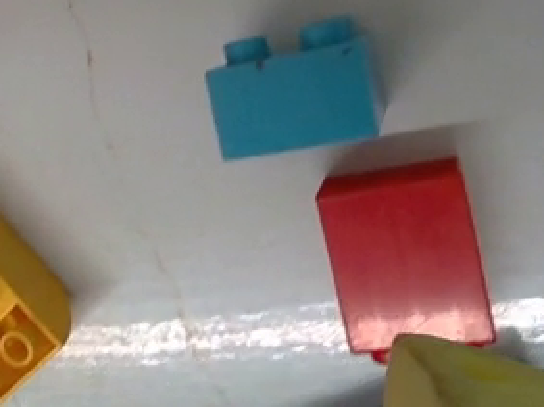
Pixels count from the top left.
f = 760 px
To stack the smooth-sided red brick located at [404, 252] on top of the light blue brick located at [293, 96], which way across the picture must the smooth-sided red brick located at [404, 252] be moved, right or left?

left

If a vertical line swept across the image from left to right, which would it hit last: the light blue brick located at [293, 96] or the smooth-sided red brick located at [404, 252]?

the smooth-sided red brick

